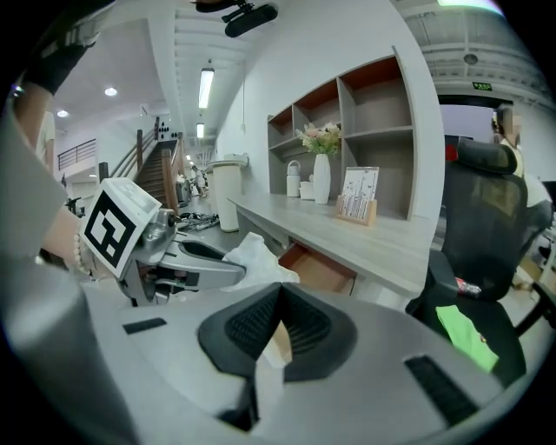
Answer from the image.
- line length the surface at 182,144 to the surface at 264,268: 504.3 cm.
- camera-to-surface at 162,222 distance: 12.3 cm.
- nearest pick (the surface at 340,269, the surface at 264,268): The surface at 264,268.
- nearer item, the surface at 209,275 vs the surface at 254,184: The surface at 209,275.
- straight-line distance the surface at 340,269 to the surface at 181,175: 468.6 cm.
